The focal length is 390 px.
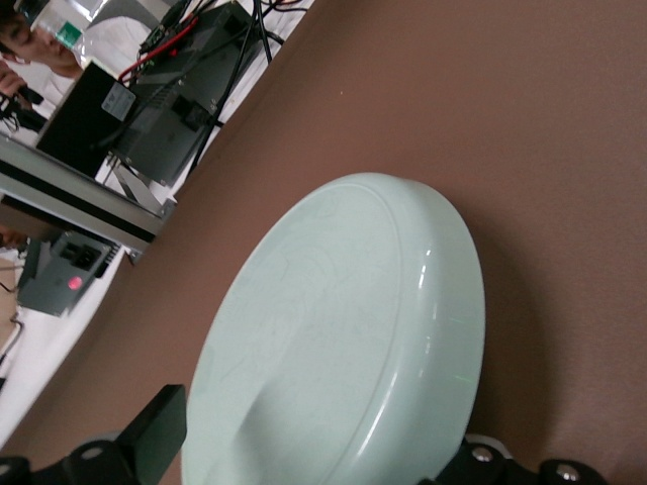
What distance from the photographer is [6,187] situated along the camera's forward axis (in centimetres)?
31.7

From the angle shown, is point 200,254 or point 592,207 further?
point 200,254

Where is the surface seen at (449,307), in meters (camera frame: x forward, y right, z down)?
(0.109, 0.034, 0.017)

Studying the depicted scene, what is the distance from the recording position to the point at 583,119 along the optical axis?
0.555 ft

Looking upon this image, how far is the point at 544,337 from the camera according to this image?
142 millimetres

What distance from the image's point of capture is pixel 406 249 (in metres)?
0.123

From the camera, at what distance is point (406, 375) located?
10.2 cm

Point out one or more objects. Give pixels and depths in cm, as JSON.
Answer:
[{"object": "green plate", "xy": [344, 322], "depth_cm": 12.8}]

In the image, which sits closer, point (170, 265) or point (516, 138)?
point (516, 138)

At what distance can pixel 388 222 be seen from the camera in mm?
134

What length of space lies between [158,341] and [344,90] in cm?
25.1

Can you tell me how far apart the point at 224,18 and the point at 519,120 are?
1.341ft

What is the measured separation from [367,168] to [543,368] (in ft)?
0.497

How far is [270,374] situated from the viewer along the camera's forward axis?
144 millimetres

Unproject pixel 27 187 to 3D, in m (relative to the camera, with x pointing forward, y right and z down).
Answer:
(0.325, -0.251, -0.050)

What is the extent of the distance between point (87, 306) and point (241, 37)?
1.241 feet

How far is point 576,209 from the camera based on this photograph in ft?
0.506

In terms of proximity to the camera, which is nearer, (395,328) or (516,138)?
(395,328)
